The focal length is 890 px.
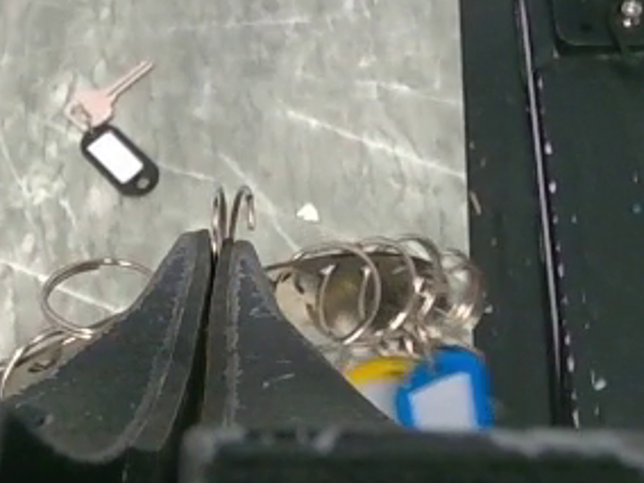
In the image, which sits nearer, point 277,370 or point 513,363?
point 277,370

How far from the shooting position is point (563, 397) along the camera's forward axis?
0.38 meters

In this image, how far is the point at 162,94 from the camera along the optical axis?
449 mm

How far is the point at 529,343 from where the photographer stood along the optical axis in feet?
1.27

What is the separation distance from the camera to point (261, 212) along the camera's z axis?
0.42 metres

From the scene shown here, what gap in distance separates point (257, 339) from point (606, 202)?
336mm

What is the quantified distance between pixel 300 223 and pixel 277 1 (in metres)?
0.14

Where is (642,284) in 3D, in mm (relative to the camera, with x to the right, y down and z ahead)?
(135, 17, 389)

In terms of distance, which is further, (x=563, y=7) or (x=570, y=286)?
(x=563, y=7)

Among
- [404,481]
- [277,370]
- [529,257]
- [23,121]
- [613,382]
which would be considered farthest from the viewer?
[23,121]

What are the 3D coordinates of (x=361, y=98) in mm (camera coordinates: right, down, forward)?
(19, -72, 442)

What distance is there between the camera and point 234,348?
9.6 centimetres

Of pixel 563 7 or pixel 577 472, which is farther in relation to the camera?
pixel 563 7

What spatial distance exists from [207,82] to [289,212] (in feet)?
0.29

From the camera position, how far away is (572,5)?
1.473 feet

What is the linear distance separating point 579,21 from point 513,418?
0.660 ft

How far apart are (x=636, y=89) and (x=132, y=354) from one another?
0.39m

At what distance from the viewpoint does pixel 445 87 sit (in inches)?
17.41

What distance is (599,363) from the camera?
1.232ft

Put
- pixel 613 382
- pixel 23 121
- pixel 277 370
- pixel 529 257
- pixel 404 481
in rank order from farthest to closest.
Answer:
pixel 23 121
pixel 529 257
pixel 613 382
pixel 277 370
pixel 404 481

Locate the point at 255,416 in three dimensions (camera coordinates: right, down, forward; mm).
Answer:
(-6, 15, 79)

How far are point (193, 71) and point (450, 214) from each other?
15.2 cm

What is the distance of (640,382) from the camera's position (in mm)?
371
